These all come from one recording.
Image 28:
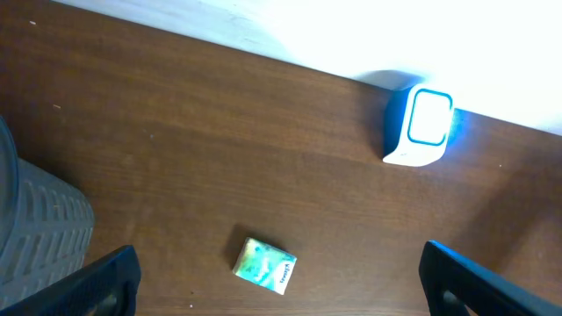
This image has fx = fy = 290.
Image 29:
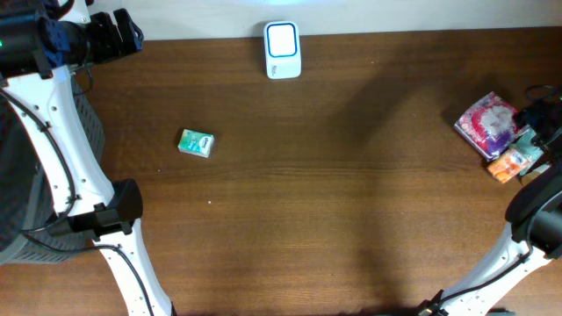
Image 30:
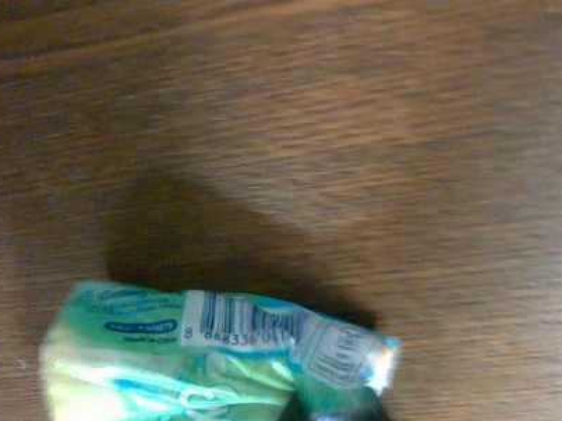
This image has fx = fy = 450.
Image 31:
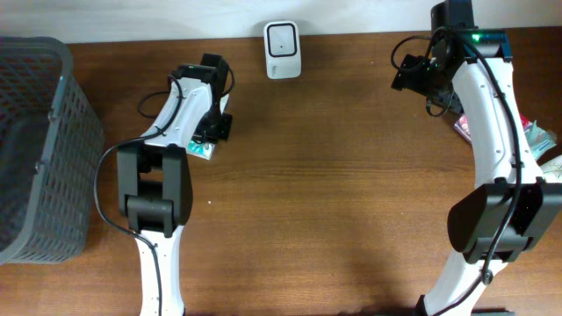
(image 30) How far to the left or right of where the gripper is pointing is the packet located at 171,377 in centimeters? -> Something like 3.1 cm to the left.
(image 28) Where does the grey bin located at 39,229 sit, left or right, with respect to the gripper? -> Left for the grey bin located at 39,229.
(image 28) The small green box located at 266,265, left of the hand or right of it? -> Hmm, left.
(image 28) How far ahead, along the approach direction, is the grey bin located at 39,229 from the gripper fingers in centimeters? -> Roughly 9.3 cm.
